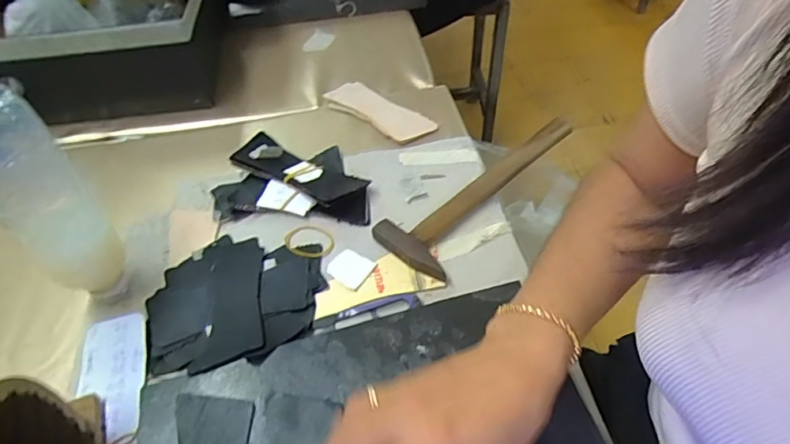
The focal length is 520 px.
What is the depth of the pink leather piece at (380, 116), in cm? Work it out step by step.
Edges: (335, 88), (424, 136)
Physical size ≈ 12.0 cm
Size in pixels = √((424 − 335)² + (136 − 88)²) = 101 px
Depth = focal length × physical size ÷ size in pixels = 520 × 12.0 ÷ 101 = 61.8 cm
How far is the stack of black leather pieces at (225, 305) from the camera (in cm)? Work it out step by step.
Edges: (146, 335), (327, 283)
Physical size ≈ 16.1 cm
Size in pixels = √((327 − 146)² + (335 − 283)²) = 188 px
Depth = focal length × physical size ÷ size in pixels = 520 × 16.1 ÷ 188 = 44.5 cm
